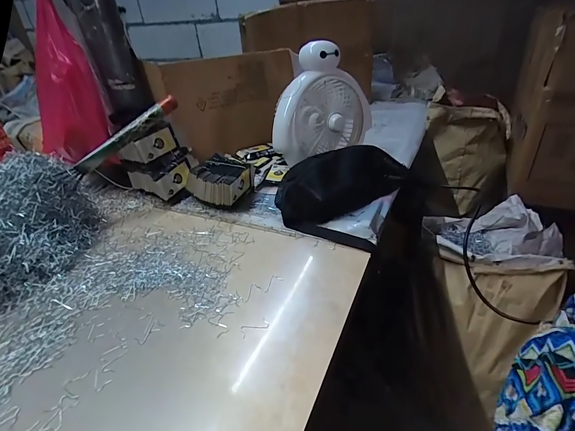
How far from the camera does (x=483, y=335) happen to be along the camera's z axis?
76.9cm

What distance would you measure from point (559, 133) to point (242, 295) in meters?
0.82

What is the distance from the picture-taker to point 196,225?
2.007ft

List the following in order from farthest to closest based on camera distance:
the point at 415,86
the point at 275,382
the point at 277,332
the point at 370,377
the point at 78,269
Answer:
the point at 415,86
the point at 370,377
the point at 78,269
the point at 277,332
the point at 275,382

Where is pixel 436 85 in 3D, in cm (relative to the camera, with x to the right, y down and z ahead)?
(56.6, -49.5, 122.4)

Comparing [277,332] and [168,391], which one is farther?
[277,332]

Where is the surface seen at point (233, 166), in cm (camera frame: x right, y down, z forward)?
(-11.2, -10.3, 66.6)

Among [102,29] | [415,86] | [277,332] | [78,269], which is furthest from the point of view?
[415,86]

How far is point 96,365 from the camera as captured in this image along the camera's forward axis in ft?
1.22

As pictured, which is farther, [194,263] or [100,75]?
[100,75]

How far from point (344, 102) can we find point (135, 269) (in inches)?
22.95

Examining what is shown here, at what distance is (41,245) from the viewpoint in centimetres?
49.8

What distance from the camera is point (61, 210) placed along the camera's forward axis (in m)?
0.54

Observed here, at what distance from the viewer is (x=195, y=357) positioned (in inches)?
14.64

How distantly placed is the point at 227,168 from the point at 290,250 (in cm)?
23.7

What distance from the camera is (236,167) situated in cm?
65.8

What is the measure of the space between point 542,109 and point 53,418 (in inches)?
41.46

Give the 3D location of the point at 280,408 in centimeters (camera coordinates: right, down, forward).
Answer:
(-0.7, 19.1, 31.8)

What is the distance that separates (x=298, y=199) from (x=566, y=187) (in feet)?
2.28

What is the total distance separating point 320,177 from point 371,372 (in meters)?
0.66

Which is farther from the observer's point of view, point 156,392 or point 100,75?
point 100,75

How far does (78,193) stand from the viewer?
601 mm

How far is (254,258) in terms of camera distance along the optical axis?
513 millimetres
